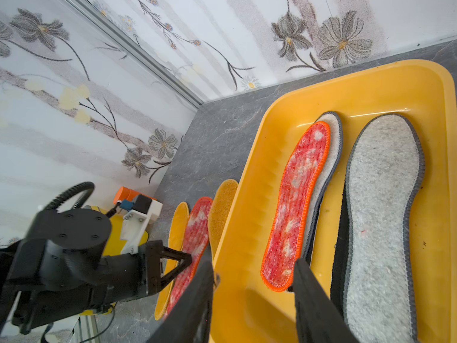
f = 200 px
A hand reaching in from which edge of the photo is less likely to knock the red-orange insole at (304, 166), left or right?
left
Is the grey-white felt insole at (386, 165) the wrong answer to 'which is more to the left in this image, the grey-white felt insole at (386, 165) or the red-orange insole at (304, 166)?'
yes
